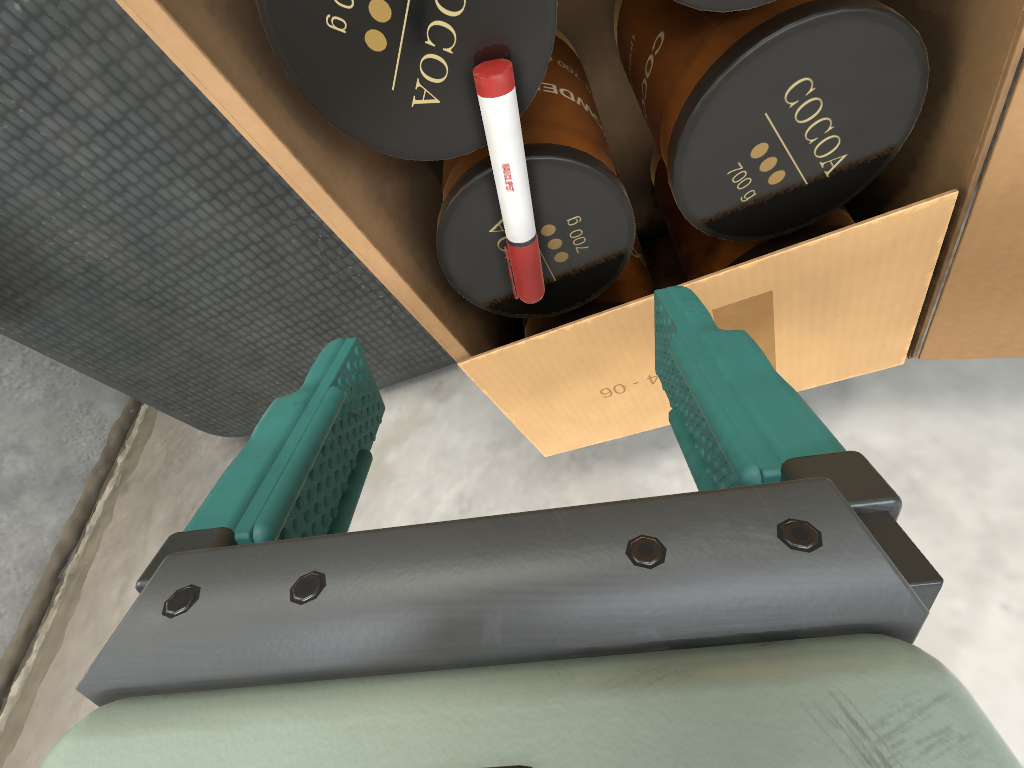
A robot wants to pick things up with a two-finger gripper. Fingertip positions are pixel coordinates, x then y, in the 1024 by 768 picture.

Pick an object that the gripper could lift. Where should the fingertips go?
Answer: [[479, 204], [551, 192]]

